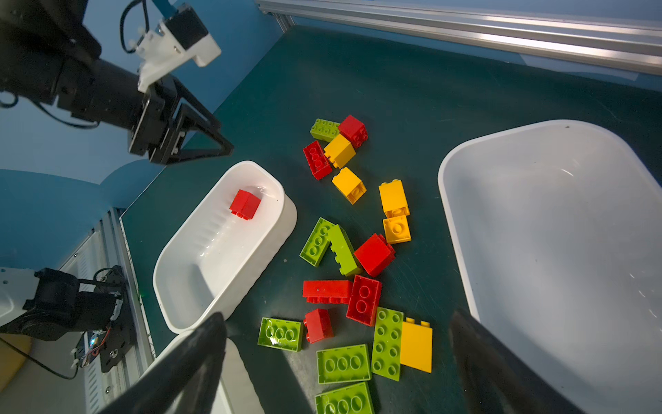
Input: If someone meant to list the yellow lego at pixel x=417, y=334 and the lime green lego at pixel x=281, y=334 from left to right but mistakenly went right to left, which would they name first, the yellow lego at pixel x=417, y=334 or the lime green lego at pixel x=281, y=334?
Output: The yellow lego.
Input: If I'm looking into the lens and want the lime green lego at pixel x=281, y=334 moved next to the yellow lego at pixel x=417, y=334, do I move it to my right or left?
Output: Left.
